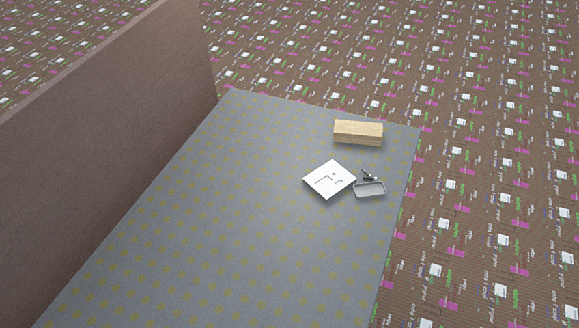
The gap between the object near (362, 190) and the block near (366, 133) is 5.5 inches.
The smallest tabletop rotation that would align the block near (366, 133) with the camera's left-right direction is 10°.
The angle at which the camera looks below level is 46°.
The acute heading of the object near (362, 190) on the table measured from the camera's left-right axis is 8°.
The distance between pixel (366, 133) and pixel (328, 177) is 7.1 inches.
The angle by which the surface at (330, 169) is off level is 1°.
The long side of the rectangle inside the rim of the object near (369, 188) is 2.9 inches.
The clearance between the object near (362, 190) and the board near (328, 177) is 0.2 inches.
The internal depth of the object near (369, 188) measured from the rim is 0.4 inches.
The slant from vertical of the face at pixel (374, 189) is 90°.
